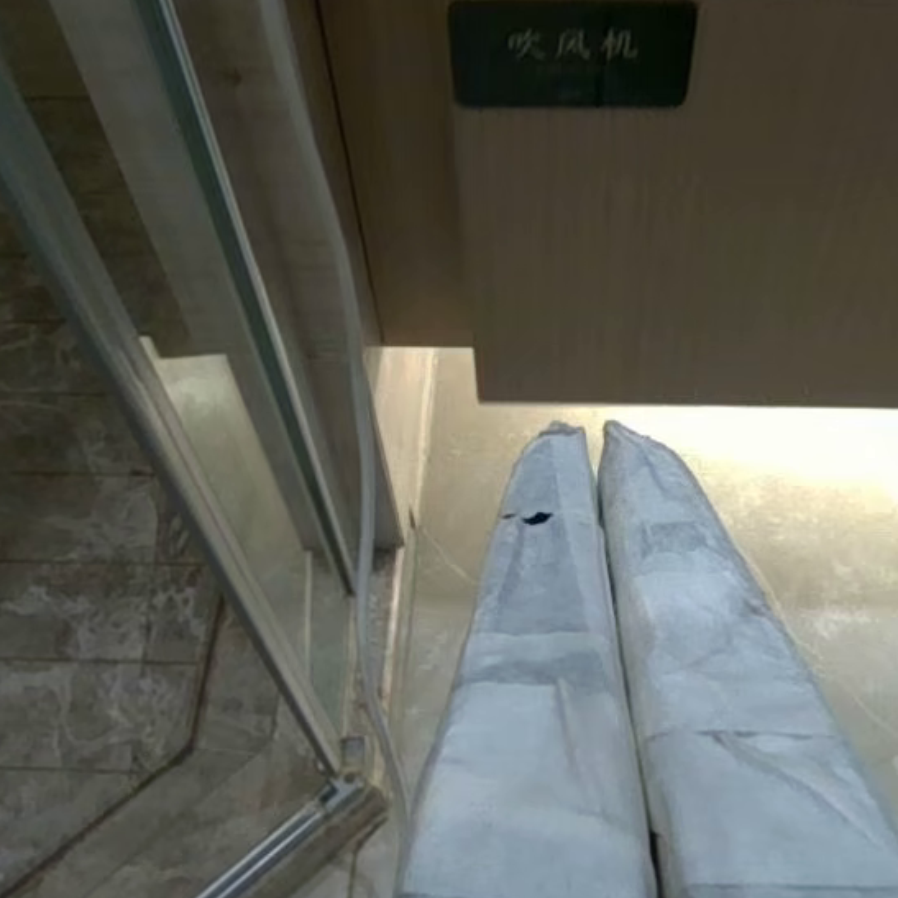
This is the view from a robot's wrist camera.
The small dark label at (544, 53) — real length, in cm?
Approximately 10.1 centimetres
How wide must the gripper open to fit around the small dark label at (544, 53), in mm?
Approximately 45 millimetres
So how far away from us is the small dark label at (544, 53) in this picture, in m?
Approximately 0.453 metres
